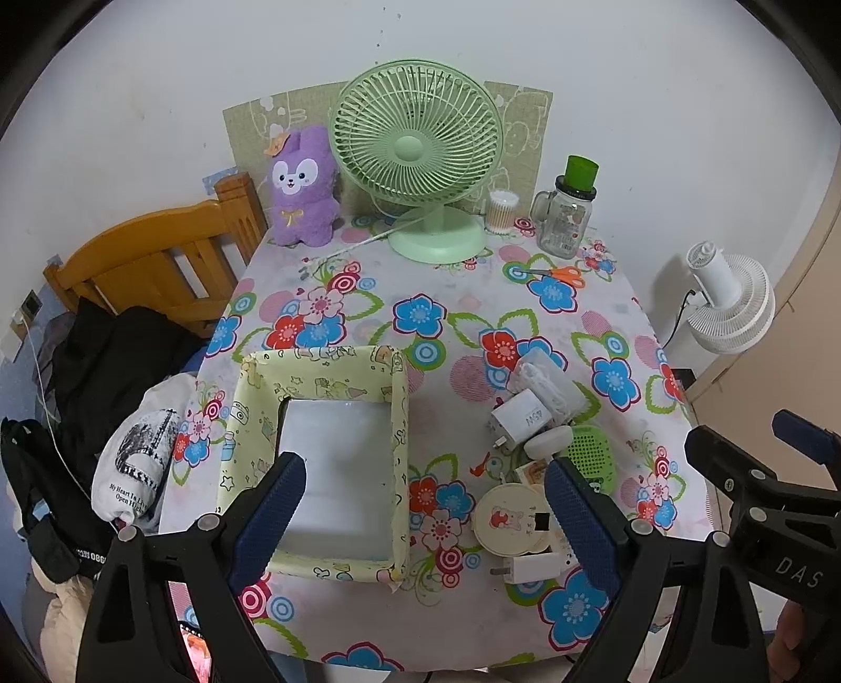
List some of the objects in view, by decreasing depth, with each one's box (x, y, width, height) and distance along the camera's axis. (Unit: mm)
cotton swab container: [485, 190, 34, 45]; 539 mm
orange scissors: [521, 266, 65, 23]; 502 mm
glass jar: [530, 156, 69, 104]; 467 mm
purple plush toy: [269, 125, 71, 122]; 449 mm
white charger: [490, 388, 62, 66]; 329 mm
green plastic basket: [561, 425, 55, 70]; 326 mm
green desk fan: [330, 60, 172, 204]; 297 mm
white charger: [490, 552, 78, 32]; 236 mm

